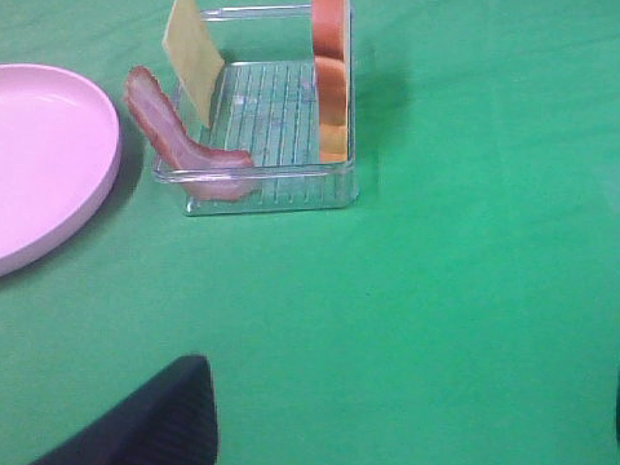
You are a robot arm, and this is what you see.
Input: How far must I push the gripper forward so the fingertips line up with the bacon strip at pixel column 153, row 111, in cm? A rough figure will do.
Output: 32
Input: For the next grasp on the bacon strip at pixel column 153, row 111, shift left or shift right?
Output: left
